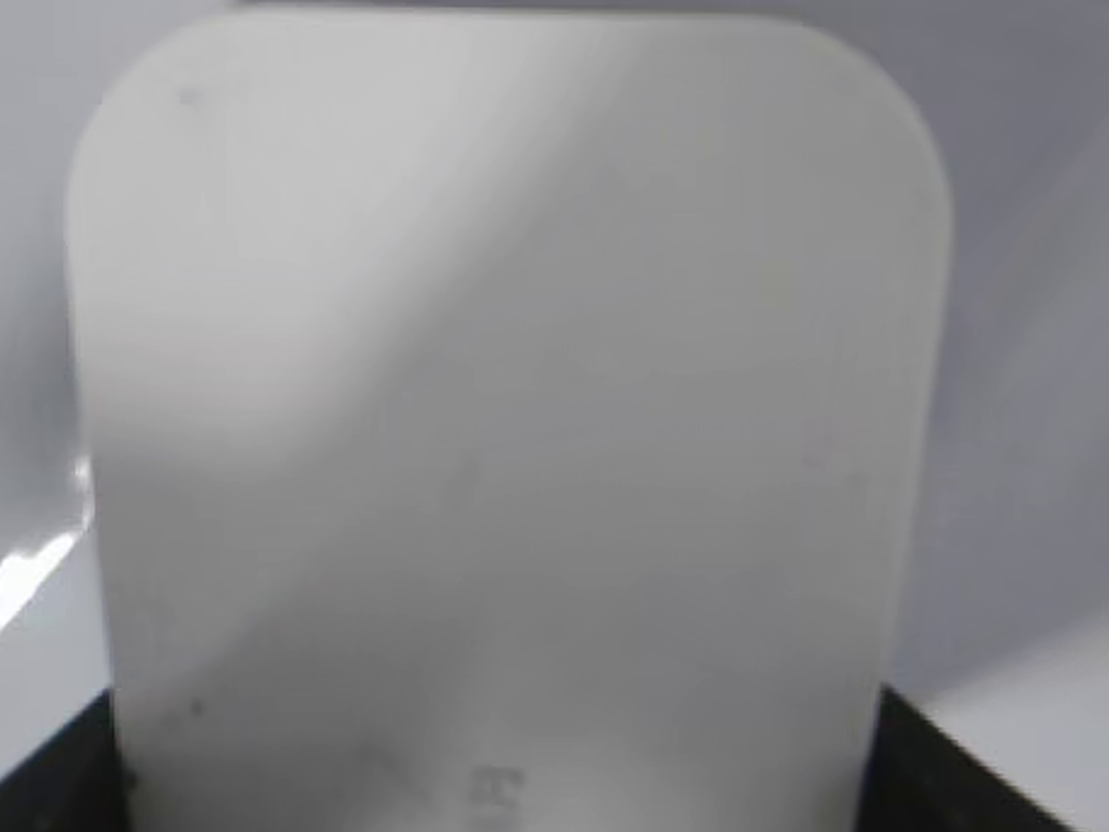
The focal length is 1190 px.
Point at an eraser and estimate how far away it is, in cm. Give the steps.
Position in the image: (507, 507)
Endpoints: (100, 561), (901, 561)
Apparent span = 901 − 100 = 801 px
Physical span ≈ 6.1 cm
Distance from the camera = focal length × physical span ÷ apparent span = 1190 × 6.1 ÷ 801 = 9.1 cm
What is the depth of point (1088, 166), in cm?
10.1
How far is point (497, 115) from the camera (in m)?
0.077
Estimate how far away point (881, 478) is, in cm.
8.7
